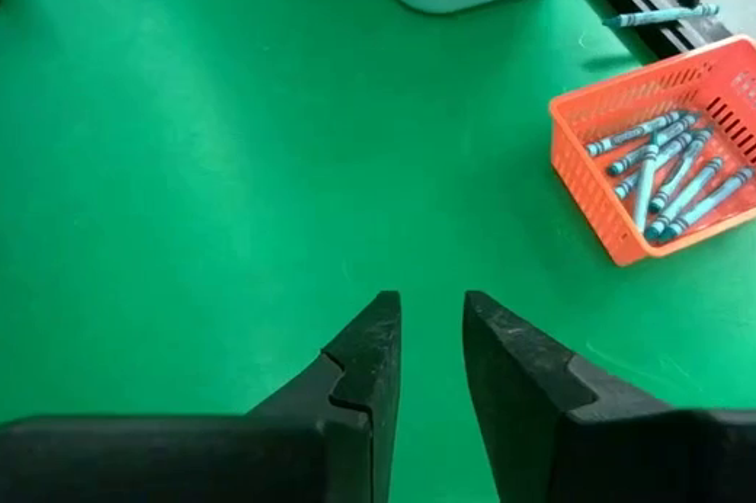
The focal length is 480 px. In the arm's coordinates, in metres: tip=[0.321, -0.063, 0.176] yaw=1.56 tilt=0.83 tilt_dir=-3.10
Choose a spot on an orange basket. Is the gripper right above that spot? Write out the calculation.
Orange basket: pixel (721, 82)
Spot straight below the gripper: (431, 414)
Gap right in the picture ≈ 0.209 m
Gap up in the picture ≈ 0.214 m
Picture right, in the arm's axes = (cos(yaw), sin(yaw)) = (cos(1.56), sin(1.56)) = (0.011, 1.000)
Picture up, in the arm's axes = (-sin(yaw), cos(yaw)) = (-1.000, 0.011)
Move = gap right × picture right + gap up × picture up = 0.209 × (0.011, 1.000) + 0.214 × (-1.000, 0.011) = (-0.212, 0.211) m
New position = tip + move = (0.321, -0.063) + (-0.212, 0.211) = (0.109, 0.148) m
Length of the move = √((-0.212)² + 0.211²) = 0.299 m
Lined up (within 0.02 m)? 0.299 ≥ 0.02, so no
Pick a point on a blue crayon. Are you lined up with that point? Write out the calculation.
Blue crayon: pixel (730, 185)
Spot straight below the gripper: (431, 414)
Gap right in the picture ≈ 0.203 m
Gap up in the picture ≈ 0.142 m
Picture right, in the arm's axes = (cos(yaw), sin(yaw)) = (cos(1.56), sin(1.56)) = (0.011, 1.000)
Picture up, in the arm's axes = (-sin(yaw), cos(yaw)) = (-1.000, 0.011)
Move = gap right × picture right + gap up × picture up = 0.203 × (0.011, 1.000) + 0.142 × (-1.000, 0.011) = (-0.140, 0.205) m
New position = tip + move = (0.321, -0.063) + (-0.140, 0.205) = (0.181, 0.142) m
Length of the move = √((-0.140)² + 0.205²) = 0.248 m
Lined up (within 0.02 m)? 0.248 ≥ 0.02, so no
